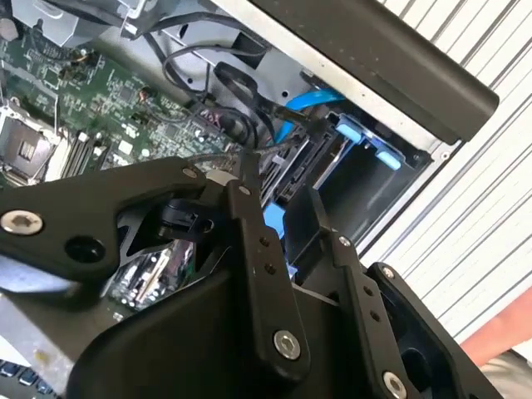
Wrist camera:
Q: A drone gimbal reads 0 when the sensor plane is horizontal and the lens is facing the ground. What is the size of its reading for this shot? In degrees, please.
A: around 23°
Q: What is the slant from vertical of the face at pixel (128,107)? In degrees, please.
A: around 86°
